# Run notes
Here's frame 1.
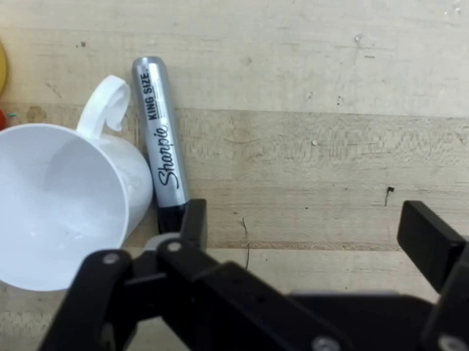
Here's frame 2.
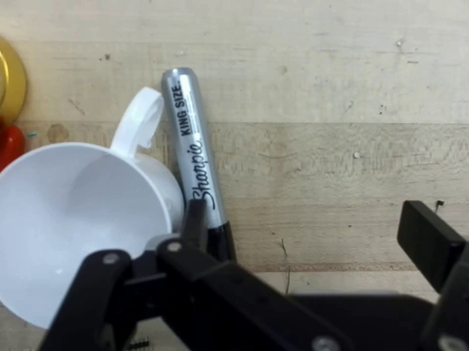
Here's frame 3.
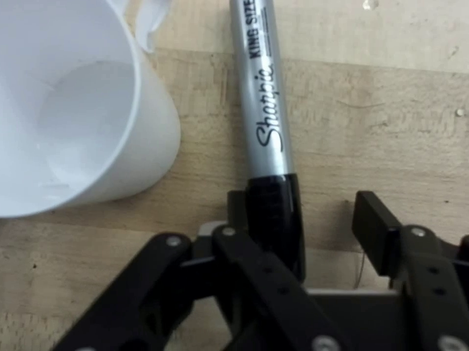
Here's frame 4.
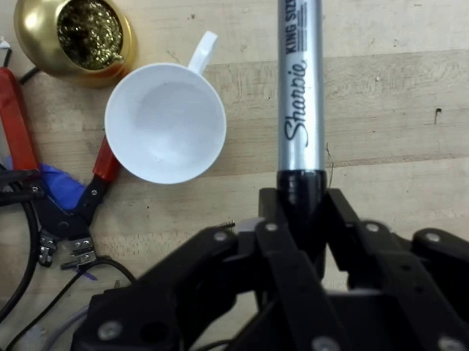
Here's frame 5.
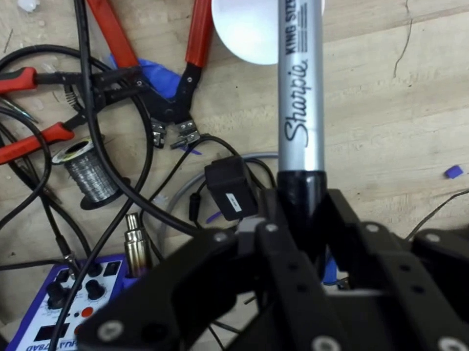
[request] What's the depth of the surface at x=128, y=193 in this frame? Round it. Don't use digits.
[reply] twenty-nine centimetres
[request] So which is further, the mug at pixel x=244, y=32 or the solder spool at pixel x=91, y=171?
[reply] the solder spool
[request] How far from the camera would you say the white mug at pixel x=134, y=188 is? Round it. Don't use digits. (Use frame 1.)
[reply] eighteen centimetres
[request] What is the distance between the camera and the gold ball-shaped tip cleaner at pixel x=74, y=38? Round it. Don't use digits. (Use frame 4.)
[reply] twenty-three centimetres
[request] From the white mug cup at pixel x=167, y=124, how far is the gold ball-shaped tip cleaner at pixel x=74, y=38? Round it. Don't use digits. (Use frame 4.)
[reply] nine centimetres
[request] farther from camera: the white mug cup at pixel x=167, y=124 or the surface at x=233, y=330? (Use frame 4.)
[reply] the surface at x=233, y=330
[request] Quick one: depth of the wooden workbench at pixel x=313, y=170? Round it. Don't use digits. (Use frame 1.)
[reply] twenty-four centimetres
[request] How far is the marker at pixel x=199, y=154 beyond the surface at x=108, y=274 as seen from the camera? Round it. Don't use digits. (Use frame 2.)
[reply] ten centimetres
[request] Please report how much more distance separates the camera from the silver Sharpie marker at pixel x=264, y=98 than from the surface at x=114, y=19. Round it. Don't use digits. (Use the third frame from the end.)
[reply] five centimetres
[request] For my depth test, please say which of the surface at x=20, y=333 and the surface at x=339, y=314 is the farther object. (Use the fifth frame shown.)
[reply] the surface at x=20, y=333
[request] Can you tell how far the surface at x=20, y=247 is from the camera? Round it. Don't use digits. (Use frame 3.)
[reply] eighteen centimetres
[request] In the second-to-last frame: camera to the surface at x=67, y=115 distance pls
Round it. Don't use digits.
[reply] twenty-nine centimetres
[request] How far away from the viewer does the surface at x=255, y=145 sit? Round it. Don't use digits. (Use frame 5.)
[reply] thirty-seven centimetres
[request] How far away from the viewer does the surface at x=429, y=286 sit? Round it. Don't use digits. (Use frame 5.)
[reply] nine centimetres
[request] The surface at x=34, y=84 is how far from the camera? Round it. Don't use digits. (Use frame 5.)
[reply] thirty-two centimetres
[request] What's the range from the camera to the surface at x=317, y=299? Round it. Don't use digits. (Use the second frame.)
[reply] nine centimetres
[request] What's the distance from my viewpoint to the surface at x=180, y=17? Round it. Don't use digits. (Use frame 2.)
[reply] twenty-one centimetres
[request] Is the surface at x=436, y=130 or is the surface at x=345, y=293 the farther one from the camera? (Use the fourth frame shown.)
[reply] the surface at x=436, y=130
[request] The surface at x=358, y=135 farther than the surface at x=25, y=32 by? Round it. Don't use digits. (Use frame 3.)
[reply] five centimetres
